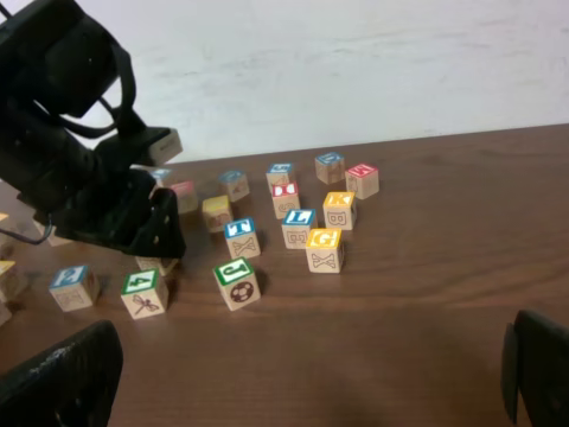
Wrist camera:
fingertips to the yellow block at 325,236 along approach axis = 9.6 inches
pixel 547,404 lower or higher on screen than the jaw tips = lower
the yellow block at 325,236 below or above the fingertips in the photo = above
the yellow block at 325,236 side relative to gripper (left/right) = right
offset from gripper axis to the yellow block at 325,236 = right 0.6 inches and down 3.8 inches
